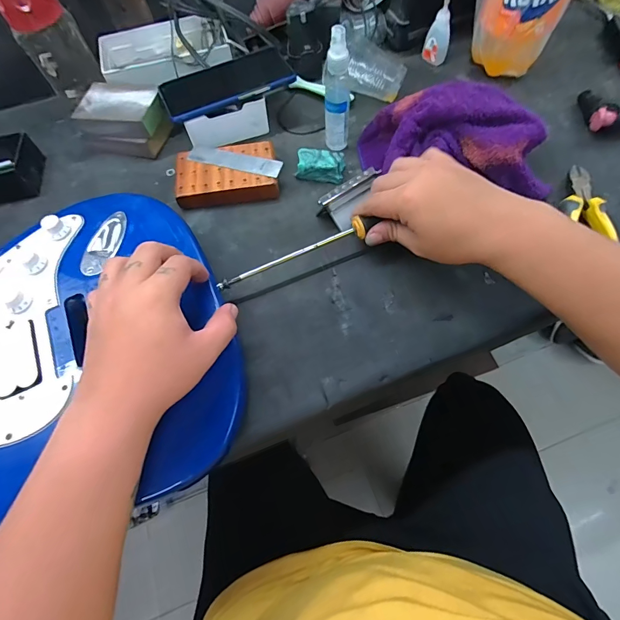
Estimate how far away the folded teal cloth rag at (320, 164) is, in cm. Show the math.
Edges: (297, 162), (345, 169)
Actual span: about 6.0 cm
Apparent span = sqrt((345 - 297)^2 + (169 - 162)^2) = 49 px
Focal length: about 360 px
Distance from the camera = focal length * actual span / apparent span = 360 * 6.0 / 49 = 44.1 cm
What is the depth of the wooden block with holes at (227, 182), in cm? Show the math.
Edges: (174, 193), (278, 181)
Actual span: about 13.0 cm
Apparent span = sqrt((278 - 174)^2 + (193 - 181)^2) = 105 px
Distance from the camera = focal length * actual span / apparent span = 360 * 13.0 / 105 = 44.6 cm
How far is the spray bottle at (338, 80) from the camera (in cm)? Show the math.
Edges: (335, 25), (337, 152)
Actual span: about 14.7 cm
Apparent span = sqrt((337 - 335)^2 + (152 - 25)^2) = 127 px
Distance from the camera = focal length * actual span / apparent span = 360 * 14.7 / 127 = 41.7 cm
